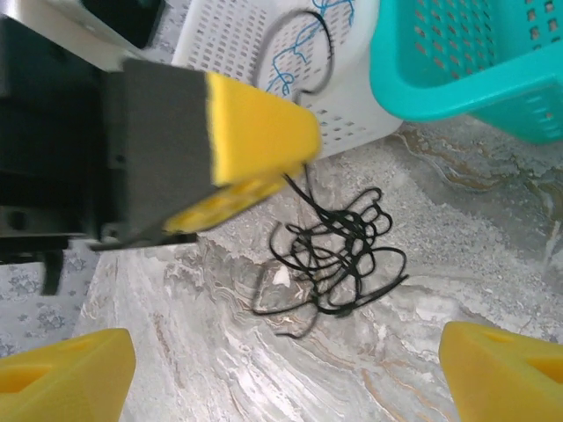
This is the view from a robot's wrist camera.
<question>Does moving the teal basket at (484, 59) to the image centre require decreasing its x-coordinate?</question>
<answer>Yes.</answer>
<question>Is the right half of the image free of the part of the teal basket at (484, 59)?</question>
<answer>No.</answer>
